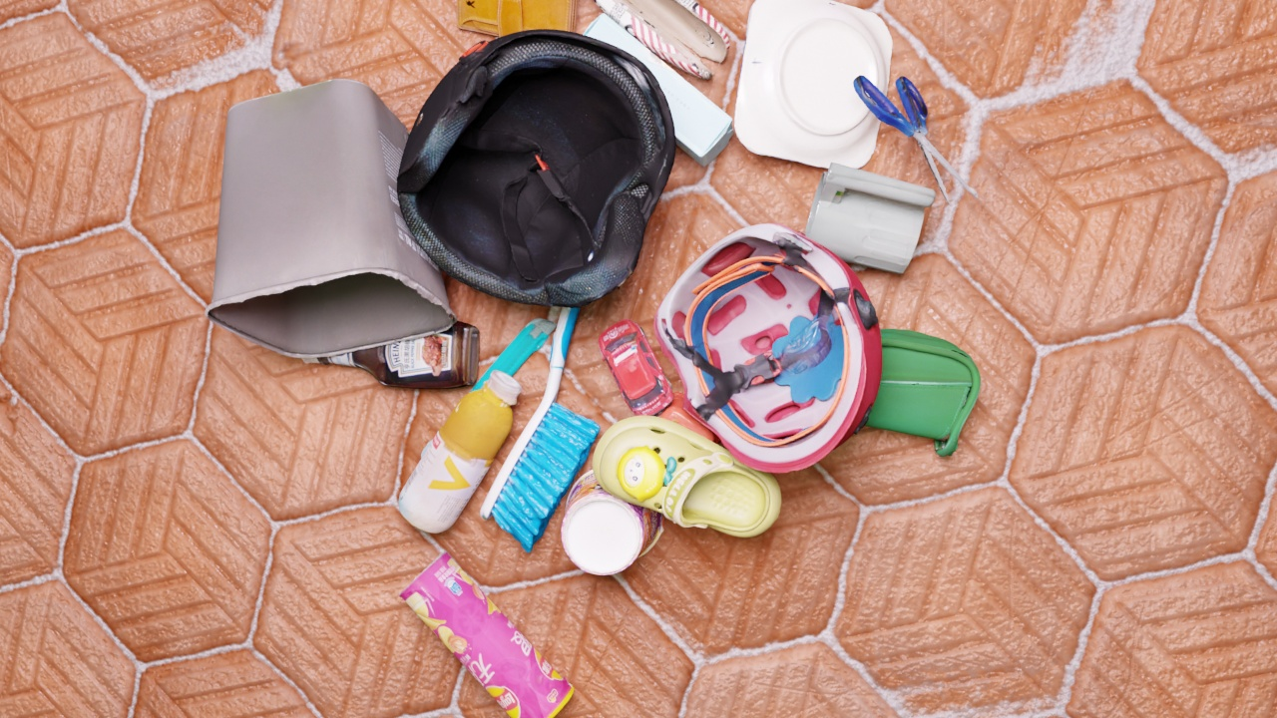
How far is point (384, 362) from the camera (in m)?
0.99
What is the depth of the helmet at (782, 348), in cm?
89.1
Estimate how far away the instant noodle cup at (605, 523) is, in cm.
96.7
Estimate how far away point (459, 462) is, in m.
0.96
